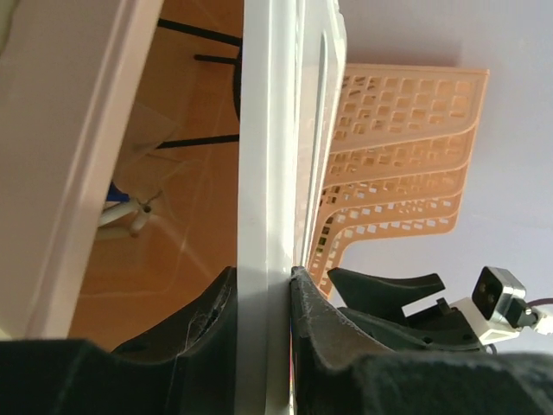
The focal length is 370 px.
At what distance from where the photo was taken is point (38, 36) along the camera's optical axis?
209mm

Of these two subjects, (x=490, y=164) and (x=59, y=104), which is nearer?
(x=59, y=104)

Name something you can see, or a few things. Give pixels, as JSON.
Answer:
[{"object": "black wire ring tripod", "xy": [195, 141]}, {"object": "blue-capped tube", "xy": [117, 194]}]

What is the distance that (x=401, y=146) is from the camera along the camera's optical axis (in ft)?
1.64

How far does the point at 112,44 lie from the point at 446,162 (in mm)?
423

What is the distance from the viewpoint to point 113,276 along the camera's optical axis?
1.132 ft

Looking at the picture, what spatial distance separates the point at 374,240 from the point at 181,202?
0.80m

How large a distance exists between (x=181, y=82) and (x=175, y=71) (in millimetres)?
12

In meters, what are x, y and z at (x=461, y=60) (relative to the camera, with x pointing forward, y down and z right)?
(0.443, -0.177, 0.225)

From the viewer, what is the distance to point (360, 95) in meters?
0.46

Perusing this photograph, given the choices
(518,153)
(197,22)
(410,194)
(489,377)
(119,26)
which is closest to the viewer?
(489,377)

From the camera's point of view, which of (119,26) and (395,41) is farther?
(395,41)

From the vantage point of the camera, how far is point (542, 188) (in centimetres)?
69.3

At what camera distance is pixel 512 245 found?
3.051 feet

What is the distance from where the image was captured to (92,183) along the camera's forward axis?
155 mm

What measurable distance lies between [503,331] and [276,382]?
0.992ft

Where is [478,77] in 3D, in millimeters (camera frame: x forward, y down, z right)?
(413, -147, 228)

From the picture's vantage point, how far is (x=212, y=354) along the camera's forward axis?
0.270 ft
